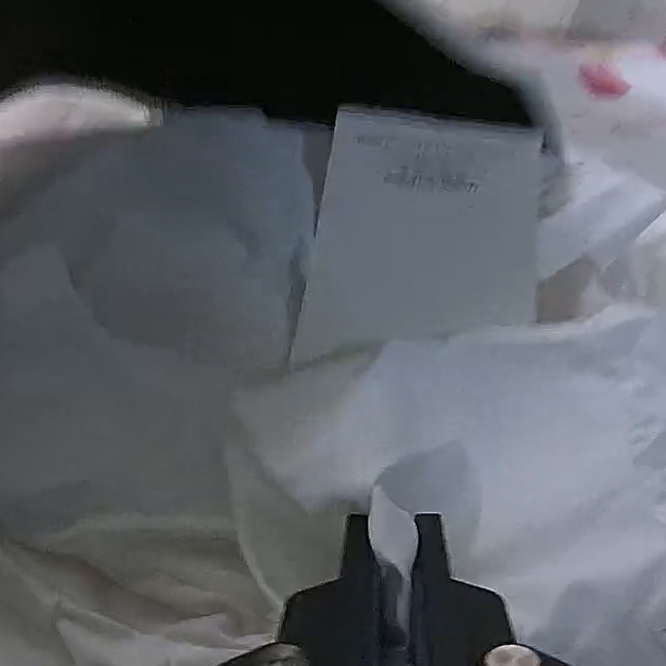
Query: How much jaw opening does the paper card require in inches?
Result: 2.2
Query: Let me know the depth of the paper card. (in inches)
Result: 6.4
